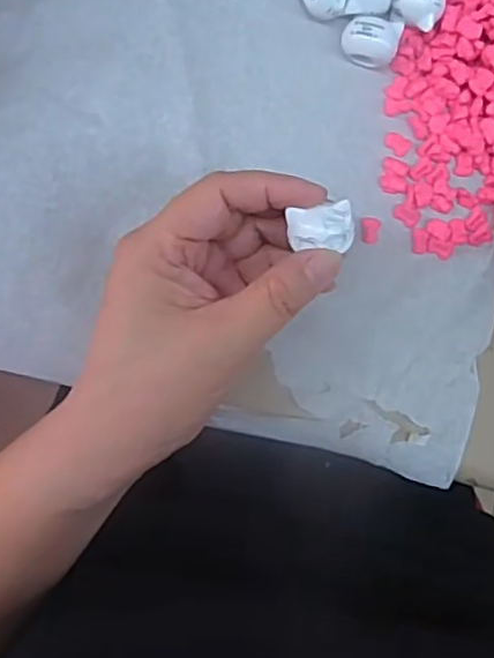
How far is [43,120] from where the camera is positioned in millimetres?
301

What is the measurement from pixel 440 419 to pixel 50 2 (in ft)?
0.833

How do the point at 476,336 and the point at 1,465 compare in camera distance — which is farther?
the point at 476,336

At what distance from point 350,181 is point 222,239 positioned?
2.86 inches

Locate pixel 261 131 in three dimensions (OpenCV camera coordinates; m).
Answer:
(0.007, -0.091, 0.309)

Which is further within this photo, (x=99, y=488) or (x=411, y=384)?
(x=411, y=384)

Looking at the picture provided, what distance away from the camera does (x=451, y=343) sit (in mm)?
313

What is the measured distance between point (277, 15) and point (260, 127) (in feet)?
0.181

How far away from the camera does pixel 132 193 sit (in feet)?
1.004

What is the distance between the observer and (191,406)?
25.9 centimetres

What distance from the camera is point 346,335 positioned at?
1.027ft

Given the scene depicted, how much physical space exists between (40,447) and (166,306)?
73 millimetres

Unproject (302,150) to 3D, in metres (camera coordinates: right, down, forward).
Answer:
(0.026, -0.083, 0.311)

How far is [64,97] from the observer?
0.302 meters

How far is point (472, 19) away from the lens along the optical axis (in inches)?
11.49

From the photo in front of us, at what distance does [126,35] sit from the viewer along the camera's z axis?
298 millimetres

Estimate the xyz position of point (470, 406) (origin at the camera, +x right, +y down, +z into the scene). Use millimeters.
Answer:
(101, 34, 314)

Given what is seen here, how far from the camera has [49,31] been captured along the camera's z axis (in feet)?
0.991

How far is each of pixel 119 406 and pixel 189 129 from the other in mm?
124

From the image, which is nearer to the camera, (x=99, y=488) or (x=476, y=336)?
(x=99, y=488)

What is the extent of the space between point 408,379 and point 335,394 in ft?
0.110
